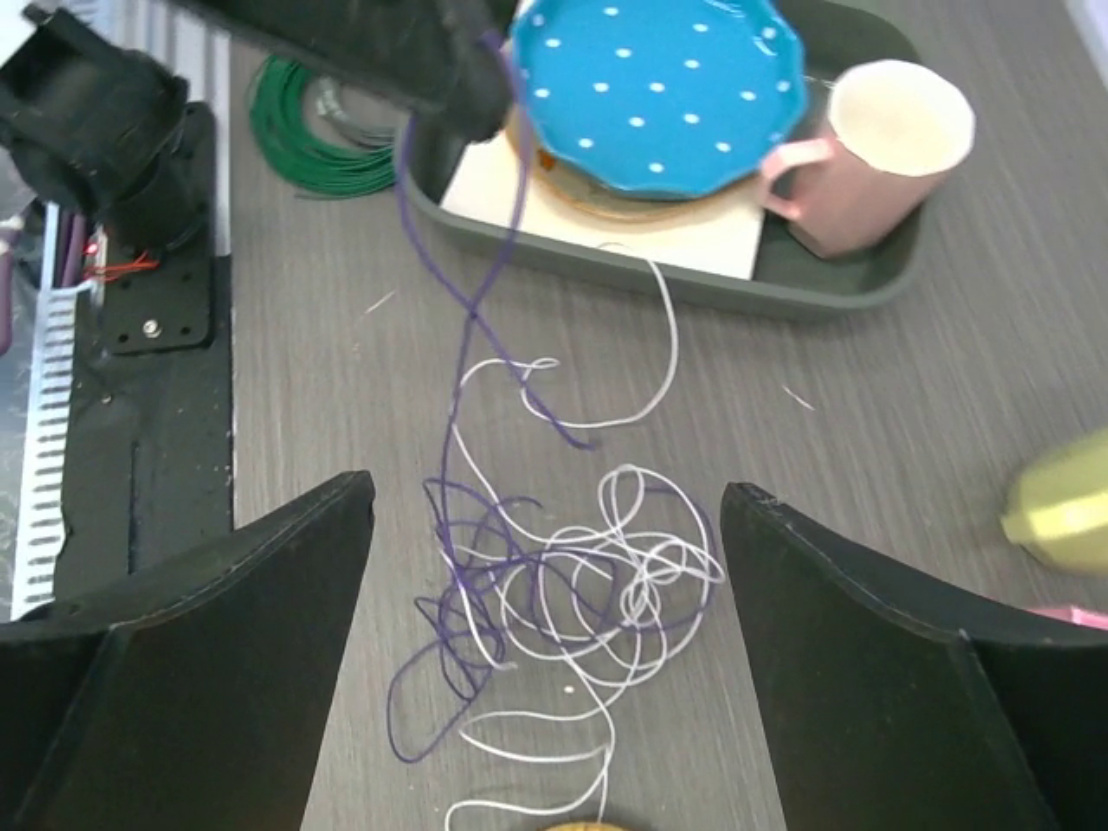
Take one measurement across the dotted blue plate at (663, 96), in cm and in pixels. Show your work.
Real span ≈ 18.1 cm
Edge pixels: (527, 99), (805, 99)
Span in pixels = 805 − 527 = 278 px
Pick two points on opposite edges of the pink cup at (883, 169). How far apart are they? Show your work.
Real span ≈ 7.9 cm
Edge pixels: (826, 112), (917, 203)
Span in pixels = √((917 − 826)² + (203 − 112)²) = 129 px
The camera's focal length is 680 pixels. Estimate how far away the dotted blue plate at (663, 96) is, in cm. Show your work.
Distance from the camera = focal length × real span / span in pixels = 680 × 18.1 / 278 = 44.3 cm
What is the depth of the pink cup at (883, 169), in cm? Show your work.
Distance from the camera = focal length × real span / span in pixels = 680 × 7.9 / 129 = 41.6 cm
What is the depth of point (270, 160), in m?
0.493
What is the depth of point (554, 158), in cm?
44.7
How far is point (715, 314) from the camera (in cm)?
47.2
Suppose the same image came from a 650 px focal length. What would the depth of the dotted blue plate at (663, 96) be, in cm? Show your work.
Distance from the camera = focal length × real span / span in pixels = 650 × 18.1 / 278 = 42.3 cm
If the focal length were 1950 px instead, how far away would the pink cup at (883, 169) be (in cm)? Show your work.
Distance from the camera = focal length × real span / span in pixels = 1950 × 7.9 / 129 = 119.4 cm
